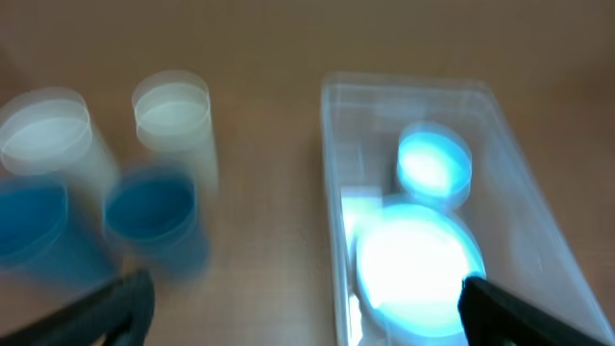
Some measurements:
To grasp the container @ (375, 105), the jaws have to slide right.
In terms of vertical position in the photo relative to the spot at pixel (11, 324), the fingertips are further up.
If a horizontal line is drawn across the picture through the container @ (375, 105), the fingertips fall below it.
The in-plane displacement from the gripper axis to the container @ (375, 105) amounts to 11cm right and 5cm down.
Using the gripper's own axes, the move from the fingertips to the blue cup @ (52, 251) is 24cm left, 12cm down and 16cm forward.
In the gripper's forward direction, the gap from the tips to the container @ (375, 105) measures 43cm.
